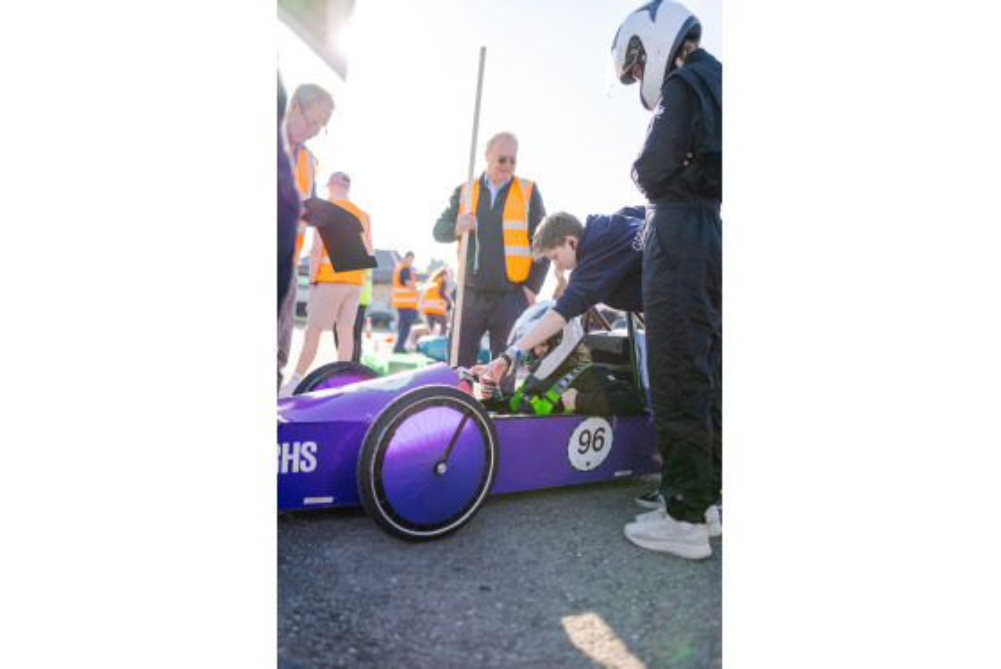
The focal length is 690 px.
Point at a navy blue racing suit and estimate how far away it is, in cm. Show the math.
Pixel: (683, 281)
Endpoints: (690, 56), (690, 521)
Apparent size = 521 - 56 = 465 px
Real size ≈ 142.9 cm
Distance = focal length × real size / apparent size = 690 × 142.9 / 465 = 212.0 cm
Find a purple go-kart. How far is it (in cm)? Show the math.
Pixel: (449, 442)
Endpoints: (281, 457), (649, 424)
Apparent size = √((649 - 281)² + (457 - 424)²) = 369 px
Real size ≈ 119.5 cm
Distance = focal length × real size / apparent size = 690 × 119.5 / 369 = 223.5 cm
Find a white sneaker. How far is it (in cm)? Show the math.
Pixel: (671, 537)
Endpoints: (626, 528), (708, 544)
Apparent size = √((708 - 626)² + (544 - 528)²) = 84 px
Real size ≈ 26.1 cm
Distance = focal length × real size / apparent size = 690 × 26.1 / 84 = 214.4 cm
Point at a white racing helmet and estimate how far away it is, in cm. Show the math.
Pixel: (555, 340)
Endpoints: (528, 308), (560, 364)
Apparent size = √((560 - 528)² + (364 - 308)²) = 64 px
Real size ≈ 27.6 cm
Distance = focal length × real size / apparent size = 690 × 27.6 / 64 = 297.6 cm
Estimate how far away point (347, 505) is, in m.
2.34
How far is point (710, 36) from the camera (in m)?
2.13
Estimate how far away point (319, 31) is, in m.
1.84
